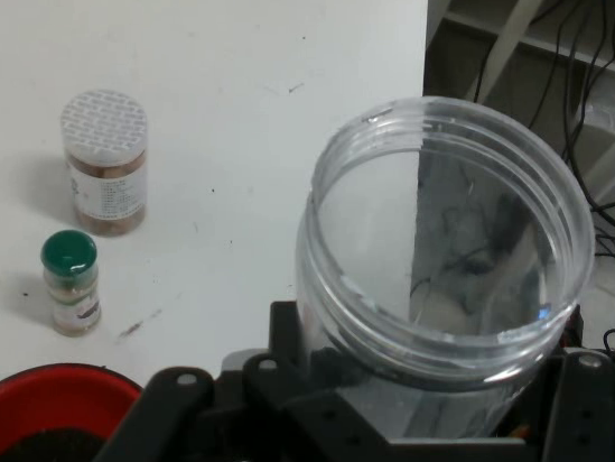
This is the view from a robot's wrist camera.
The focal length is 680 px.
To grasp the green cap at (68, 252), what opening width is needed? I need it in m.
Close to 0.036 m.
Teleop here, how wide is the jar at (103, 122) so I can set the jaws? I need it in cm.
5.8 cm
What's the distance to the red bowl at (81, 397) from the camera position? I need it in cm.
Maybe 49.1 cm.
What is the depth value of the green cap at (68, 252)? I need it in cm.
Roughly 47.5 cm.
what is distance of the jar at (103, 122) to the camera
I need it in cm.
Close to 51.8 cm.
